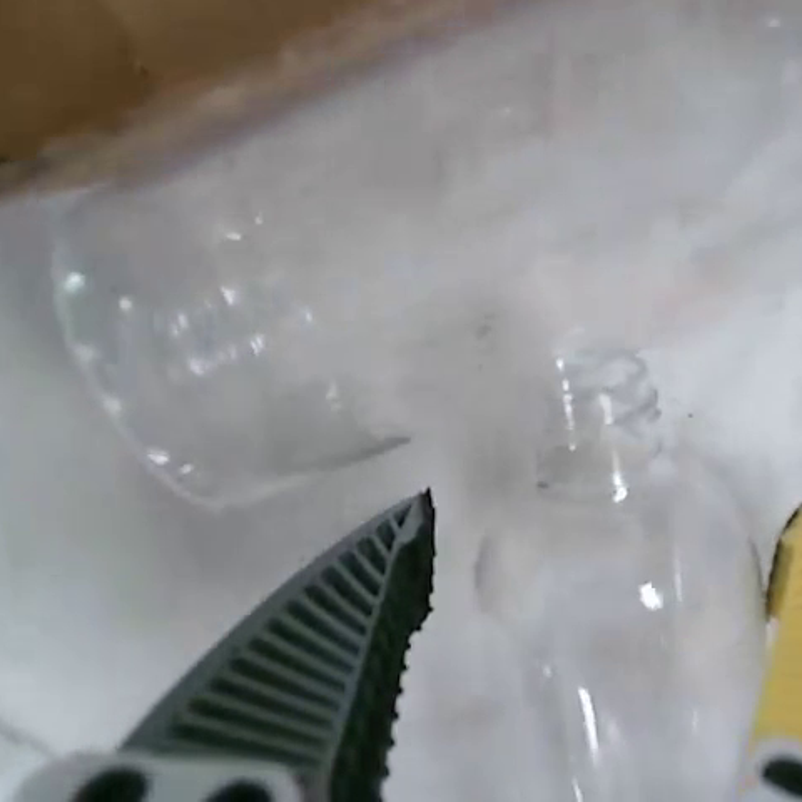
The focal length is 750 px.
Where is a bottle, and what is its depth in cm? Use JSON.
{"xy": [622, 588], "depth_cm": 15.4}
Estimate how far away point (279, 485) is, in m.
0.147
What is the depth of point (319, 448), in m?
0.146
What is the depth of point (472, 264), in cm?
13.5
